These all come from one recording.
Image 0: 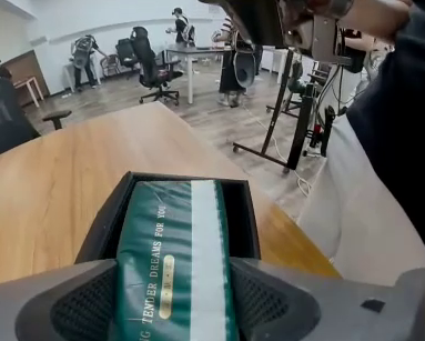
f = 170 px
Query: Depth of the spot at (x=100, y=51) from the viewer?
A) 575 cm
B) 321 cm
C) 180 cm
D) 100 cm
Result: B)
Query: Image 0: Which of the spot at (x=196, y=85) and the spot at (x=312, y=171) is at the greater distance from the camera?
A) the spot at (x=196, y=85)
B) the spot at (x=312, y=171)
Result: A)
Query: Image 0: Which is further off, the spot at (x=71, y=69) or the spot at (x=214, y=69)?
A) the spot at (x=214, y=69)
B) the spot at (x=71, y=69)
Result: A)
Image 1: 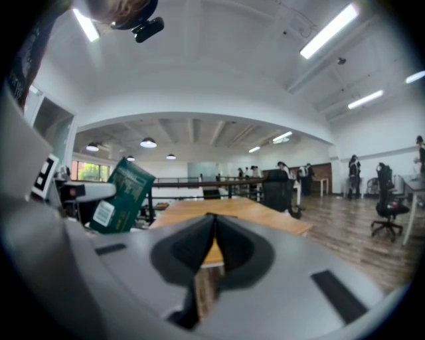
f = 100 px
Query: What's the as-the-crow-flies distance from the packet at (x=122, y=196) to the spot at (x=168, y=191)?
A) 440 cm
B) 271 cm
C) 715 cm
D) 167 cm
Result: C)
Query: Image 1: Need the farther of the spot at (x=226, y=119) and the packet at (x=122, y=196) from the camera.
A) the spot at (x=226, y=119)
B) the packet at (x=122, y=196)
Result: A)
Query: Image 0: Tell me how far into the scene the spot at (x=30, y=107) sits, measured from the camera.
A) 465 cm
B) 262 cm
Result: B)
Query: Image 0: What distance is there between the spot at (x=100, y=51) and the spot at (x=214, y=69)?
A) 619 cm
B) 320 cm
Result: B)
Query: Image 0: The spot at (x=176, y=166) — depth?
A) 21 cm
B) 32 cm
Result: B)
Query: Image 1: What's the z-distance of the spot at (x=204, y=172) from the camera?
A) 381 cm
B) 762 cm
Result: B)
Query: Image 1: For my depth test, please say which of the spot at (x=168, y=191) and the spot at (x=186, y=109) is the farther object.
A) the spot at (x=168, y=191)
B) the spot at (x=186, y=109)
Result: A)
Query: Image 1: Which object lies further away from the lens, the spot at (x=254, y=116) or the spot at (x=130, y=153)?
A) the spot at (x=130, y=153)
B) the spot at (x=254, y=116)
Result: A)
